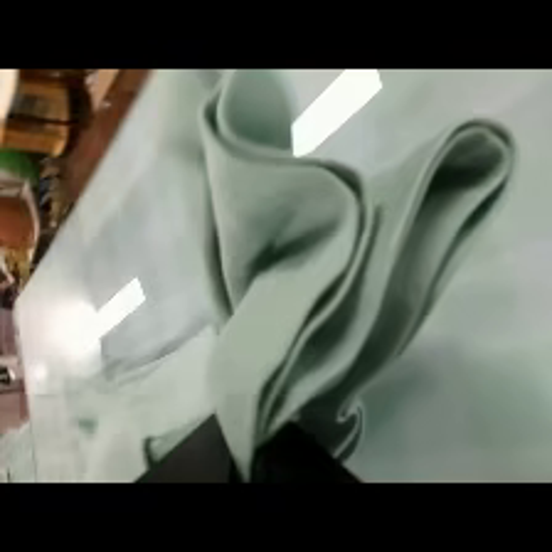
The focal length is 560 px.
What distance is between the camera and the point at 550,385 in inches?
8.43

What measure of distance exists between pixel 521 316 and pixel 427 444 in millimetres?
79

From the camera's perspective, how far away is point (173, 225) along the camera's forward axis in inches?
17.71

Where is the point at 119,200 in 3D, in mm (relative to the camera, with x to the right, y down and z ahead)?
(-112, -101, 531)

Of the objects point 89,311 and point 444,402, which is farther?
point 89,311

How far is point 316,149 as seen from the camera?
0.980 ft

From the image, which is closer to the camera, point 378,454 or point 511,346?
point 511,346

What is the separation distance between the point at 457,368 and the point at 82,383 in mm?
490

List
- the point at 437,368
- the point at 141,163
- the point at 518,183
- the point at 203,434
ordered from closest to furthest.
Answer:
1. the point at 203,434
2. the point at 518,183
3. the point at 437,368
4. the point at 141,163

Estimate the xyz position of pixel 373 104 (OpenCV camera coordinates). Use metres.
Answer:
(0.062, -0.094, 0.261)

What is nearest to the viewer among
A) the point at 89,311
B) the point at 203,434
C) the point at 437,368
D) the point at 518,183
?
the point at 203,434

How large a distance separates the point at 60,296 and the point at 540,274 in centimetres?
60.2

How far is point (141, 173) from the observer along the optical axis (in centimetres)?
48.8

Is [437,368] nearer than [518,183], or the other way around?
[518,183]

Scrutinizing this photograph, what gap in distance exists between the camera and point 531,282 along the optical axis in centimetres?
21.4

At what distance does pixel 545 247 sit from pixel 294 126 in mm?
154

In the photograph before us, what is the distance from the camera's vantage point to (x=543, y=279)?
210 mm

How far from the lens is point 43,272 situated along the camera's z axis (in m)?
0.768

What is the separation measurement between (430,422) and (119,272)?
14.29 inches

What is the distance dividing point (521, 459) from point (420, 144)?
0.450 ft

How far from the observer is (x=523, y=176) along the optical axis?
0.685ft

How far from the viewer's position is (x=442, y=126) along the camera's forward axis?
0.233 meters

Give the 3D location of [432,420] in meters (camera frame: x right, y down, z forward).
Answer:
(0.089, 0.052, 0.261)
